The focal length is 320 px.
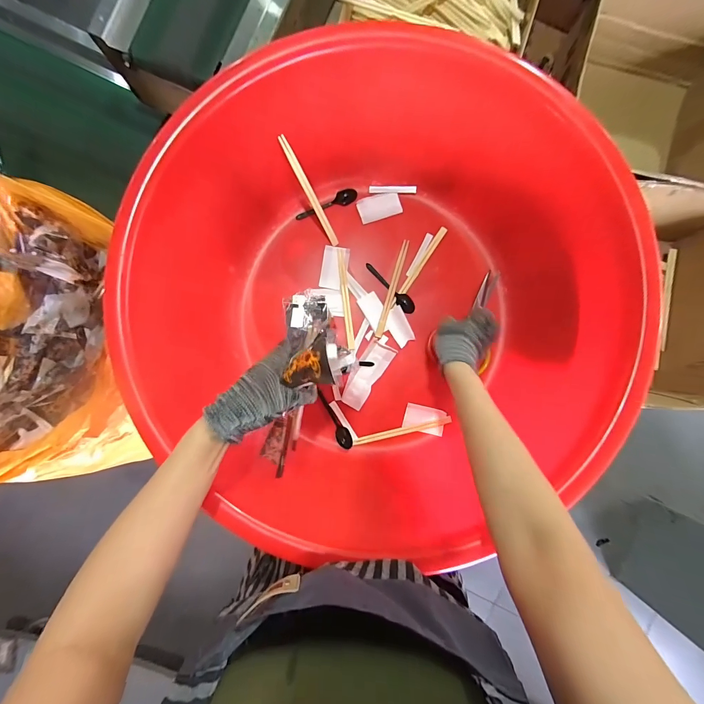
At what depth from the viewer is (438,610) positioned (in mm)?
245

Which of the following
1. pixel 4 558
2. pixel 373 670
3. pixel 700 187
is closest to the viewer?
pixel 373 670

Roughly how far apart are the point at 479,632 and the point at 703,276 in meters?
0.661

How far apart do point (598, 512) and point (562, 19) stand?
5.471ft

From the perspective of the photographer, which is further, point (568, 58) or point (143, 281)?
point (568, 58)

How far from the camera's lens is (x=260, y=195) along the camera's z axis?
544mm

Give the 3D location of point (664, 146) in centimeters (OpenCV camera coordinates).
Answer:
(60.1, -39.6, 61.6)

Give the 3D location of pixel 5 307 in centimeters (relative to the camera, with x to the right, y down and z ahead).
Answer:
(-64.2, -8.2, 59.4)

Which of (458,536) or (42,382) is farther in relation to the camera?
(42,382)

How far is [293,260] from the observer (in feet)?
2.040

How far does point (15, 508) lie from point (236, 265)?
1.593 metres

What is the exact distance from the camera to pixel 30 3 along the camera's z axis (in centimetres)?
145.2

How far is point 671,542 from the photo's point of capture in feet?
3.961

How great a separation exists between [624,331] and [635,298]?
0.140ft

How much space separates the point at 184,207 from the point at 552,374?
0.607m

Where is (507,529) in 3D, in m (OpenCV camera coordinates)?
(0.156, 0.178, 0.321)

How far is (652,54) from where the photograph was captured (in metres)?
0.564

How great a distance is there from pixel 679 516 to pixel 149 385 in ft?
5.921

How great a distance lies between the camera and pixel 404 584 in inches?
10.83

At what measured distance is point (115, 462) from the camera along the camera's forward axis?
0.717m

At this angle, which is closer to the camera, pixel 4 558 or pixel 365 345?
pixel 365 345

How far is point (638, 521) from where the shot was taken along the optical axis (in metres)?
1.297

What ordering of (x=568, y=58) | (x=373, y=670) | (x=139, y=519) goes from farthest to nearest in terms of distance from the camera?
1. (x=568, y=58)
2. (x=139, y=519)
3. (x=373, y=670)
